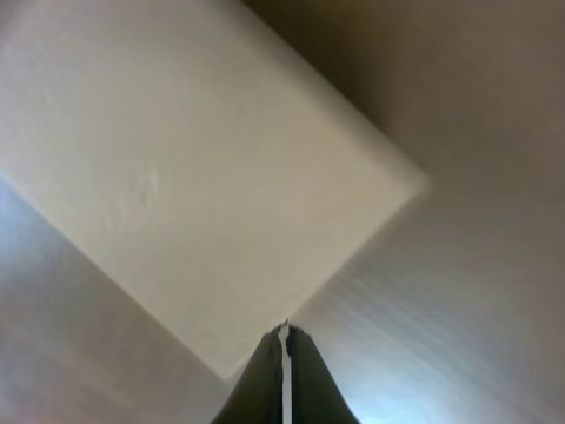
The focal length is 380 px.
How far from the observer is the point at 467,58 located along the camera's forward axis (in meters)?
0.248

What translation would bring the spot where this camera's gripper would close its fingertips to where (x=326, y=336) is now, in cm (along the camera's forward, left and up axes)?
(19.4, -3.2, -6.0)

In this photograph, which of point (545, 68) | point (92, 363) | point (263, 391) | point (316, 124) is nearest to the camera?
point (263, 391)

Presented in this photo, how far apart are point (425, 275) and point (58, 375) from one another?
312 mm

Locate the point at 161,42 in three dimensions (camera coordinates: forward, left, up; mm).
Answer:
(170, 54, 75)

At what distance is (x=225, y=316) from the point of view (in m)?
0.186

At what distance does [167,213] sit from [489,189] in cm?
21.1

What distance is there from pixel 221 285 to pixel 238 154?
0.062m

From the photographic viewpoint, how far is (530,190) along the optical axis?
0.255m

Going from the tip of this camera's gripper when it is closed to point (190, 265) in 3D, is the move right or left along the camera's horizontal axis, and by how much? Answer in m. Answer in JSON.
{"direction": "left", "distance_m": 0.045}

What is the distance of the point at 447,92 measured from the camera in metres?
0.253

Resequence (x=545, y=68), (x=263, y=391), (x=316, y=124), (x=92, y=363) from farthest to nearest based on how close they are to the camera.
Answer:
(x=92, y=363), (x=545, y=68), (x=316, y=124), (x=263, y=391)

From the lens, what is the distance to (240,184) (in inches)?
6.86

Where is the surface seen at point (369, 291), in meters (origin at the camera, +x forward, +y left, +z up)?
(0.280, -0.064, -0.058)

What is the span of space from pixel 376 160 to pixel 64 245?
26.1 centimetres

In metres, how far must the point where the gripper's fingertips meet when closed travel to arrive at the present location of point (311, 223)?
0.084

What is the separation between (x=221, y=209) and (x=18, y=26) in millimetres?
128

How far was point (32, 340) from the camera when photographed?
32.3cm

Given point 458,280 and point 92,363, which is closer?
point 458,280

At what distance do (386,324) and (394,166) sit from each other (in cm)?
15.9

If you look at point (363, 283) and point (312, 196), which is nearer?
point (312, 196)

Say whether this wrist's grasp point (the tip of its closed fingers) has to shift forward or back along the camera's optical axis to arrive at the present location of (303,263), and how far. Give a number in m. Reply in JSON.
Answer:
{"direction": "forward", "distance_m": 0.081}

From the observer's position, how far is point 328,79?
0.856 feet

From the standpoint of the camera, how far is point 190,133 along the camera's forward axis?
0.570 ft

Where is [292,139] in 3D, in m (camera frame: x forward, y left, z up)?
(0.168, -0.004, 0.032)

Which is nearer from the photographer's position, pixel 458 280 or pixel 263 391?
pixel 263 391

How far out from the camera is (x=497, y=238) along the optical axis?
0.862 feet
